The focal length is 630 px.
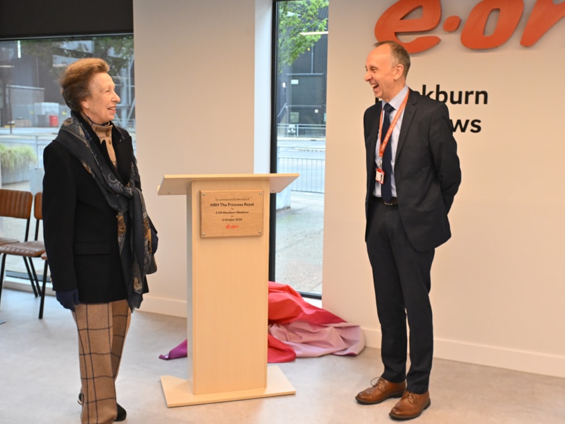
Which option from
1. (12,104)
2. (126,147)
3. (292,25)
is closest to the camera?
(126,147)

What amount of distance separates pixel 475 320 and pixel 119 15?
381 cm

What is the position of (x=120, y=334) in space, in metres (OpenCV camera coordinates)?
(-0.83, 0.62, 3.22)

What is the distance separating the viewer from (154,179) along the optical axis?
17.6ft

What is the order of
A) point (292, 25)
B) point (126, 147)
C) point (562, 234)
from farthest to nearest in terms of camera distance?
point (292, 25)
point (562, 234)
point (126, 147)

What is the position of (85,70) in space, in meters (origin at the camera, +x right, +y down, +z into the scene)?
(-0.90, -0.65, 2.91)

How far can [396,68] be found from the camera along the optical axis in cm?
341

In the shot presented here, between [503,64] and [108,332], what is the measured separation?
9.65 ft

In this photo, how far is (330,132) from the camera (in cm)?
464

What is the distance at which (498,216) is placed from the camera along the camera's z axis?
4.25m

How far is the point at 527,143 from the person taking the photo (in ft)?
13.5

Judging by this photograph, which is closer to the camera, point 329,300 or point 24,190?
point 329,300

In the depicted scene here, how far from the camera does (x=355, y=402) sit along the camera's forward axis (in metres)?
3.71

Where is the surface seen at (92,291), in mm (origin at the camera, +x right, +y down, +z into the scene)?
(-883, 369, 2938)

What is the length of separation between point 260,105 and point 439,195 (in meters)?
2.08

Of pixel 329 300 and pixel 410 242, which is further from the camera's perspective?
pixel 329 300

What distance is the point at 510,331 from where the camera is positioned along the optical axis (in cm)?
430

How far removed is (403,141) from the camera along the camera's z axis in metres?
3.38

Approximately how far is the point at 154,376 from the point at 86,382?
1.04 meters

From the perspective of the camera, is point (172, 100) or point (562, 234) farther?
point (172, 100)

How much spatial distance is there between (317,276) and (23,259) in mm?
2982

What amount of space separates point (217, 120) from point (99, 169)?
88.9 inches

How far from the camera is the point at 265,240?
3.63 meters
